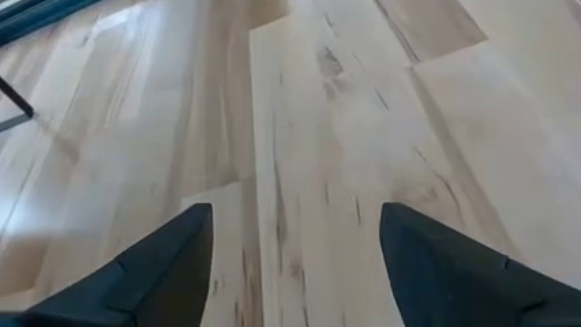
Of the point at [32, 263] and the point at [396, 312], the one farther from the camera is the point at [32, 263].
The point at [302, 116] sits twenty-four centimetres from the camera.
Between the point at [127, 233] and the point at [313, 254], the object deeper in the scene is the point at [127, 233].
